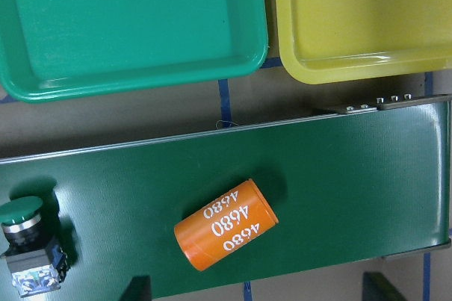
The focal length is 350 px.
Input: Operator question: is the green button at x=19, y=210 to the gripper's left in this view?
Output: yes
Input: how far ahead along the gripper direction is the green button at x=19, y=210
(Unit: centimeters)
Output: 11.6 centimeters.
